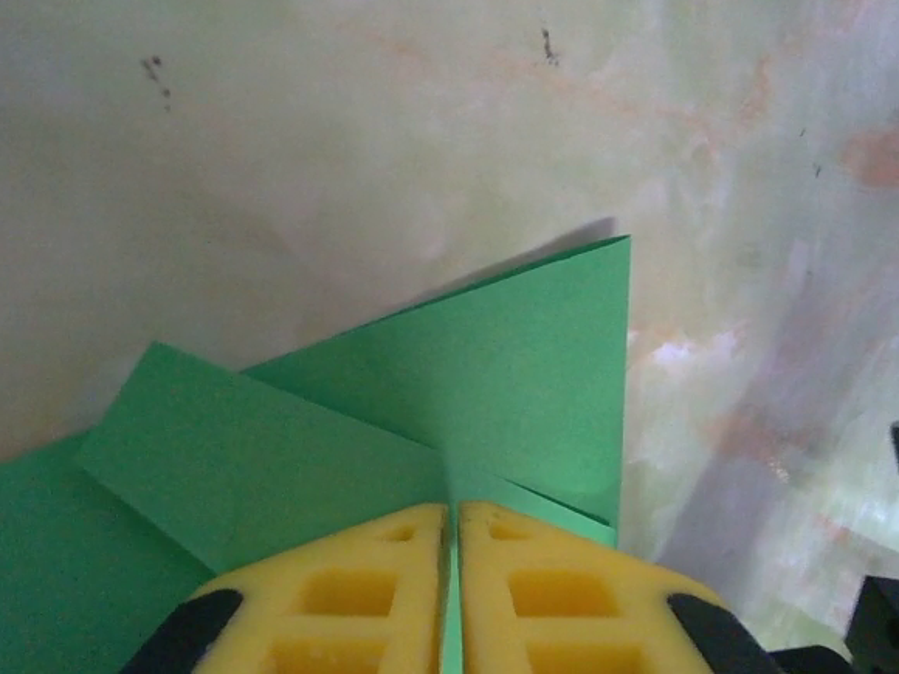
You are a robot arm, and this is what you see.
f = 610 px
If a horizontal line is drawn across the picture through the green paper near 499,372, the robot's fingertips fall below it.
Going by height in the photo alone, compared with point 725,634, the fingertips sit higher.
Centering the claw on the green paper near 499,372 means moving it 0.3 inches right and 0.8 inches up.
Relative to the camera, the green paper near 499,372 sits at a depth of 3.6 inches.
